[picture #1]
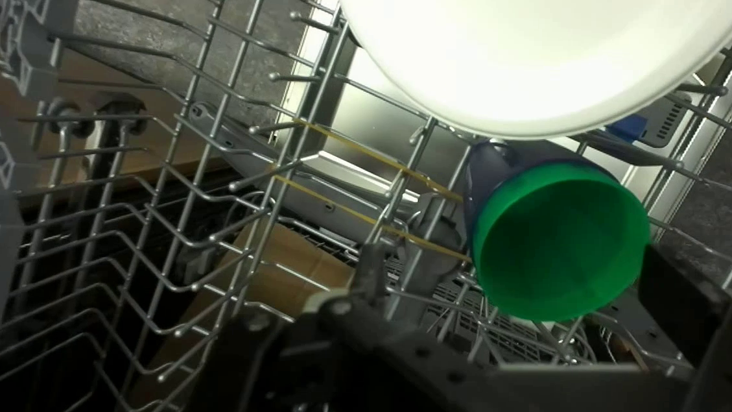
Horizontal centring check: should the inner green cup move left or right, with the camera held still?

Left

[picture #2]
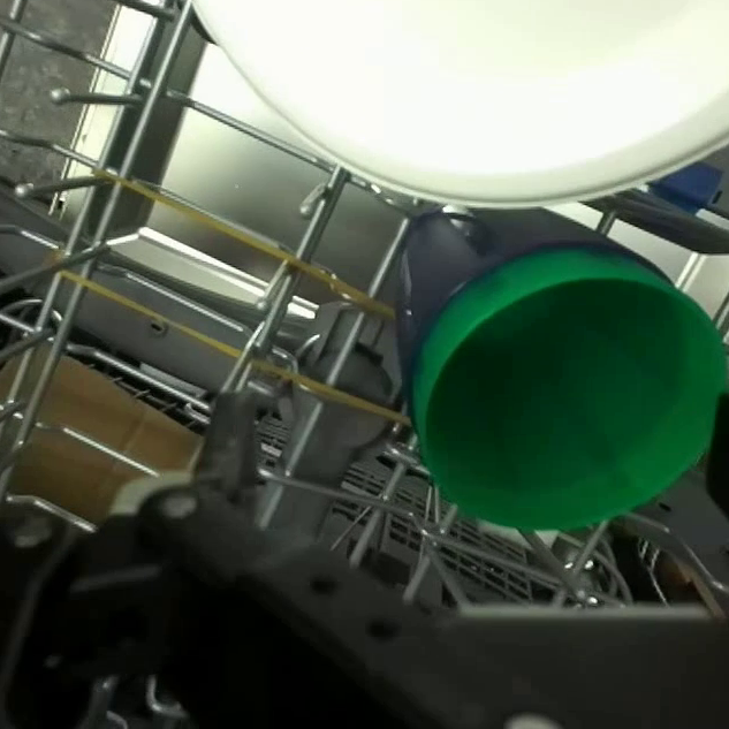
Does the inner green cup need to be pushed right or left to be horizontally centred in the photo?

Left

